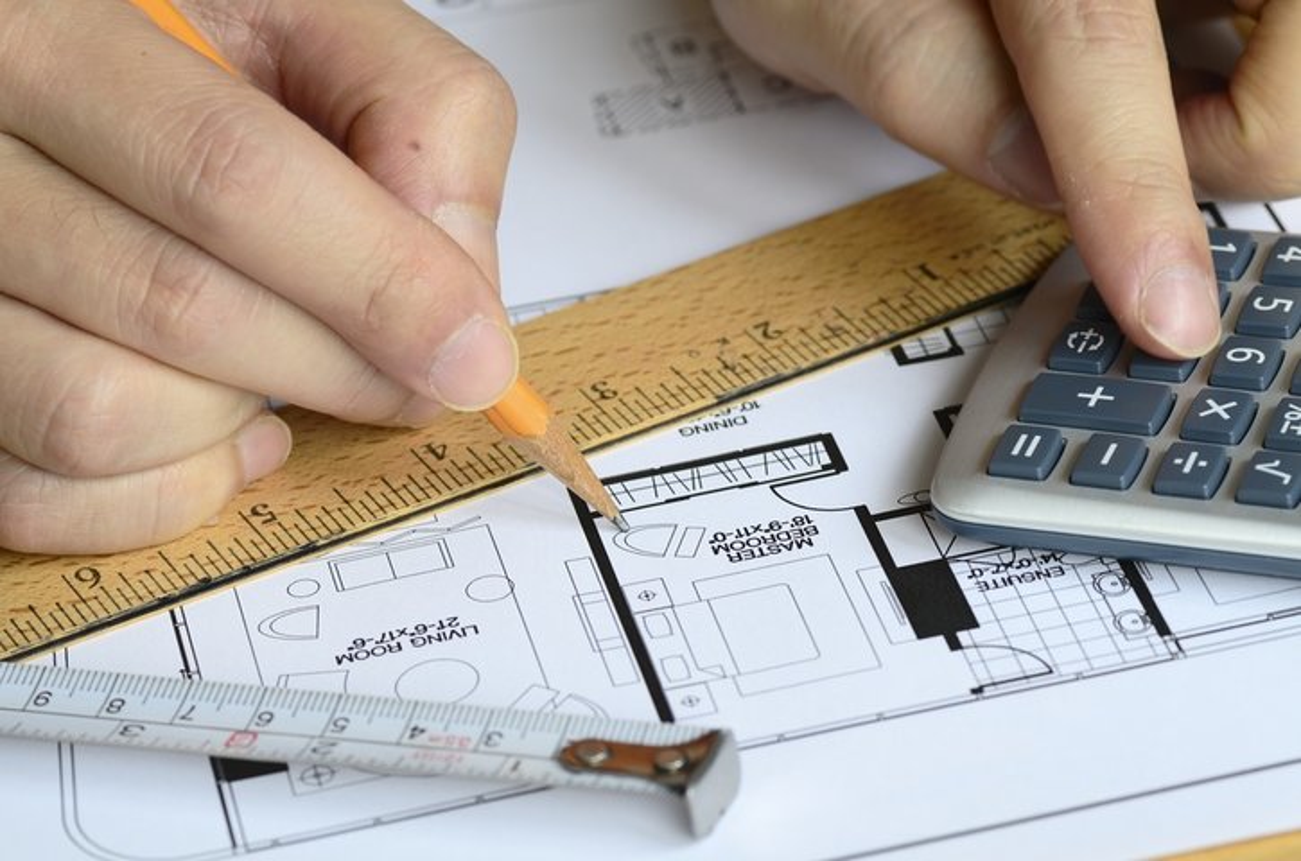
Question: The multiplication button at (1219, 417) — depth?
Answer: 351 mm from the camera.

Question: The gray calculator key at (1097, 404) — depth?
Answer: 359 mm from the camera.

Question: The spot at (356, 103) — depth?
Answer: 370 mm from the camera.

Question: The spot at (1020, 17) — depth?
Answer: 386 mm from the camera.

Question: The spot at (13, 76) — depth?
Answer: 334 mm from the camera.

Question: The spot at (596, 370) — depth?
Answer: 390 mm from the camera.

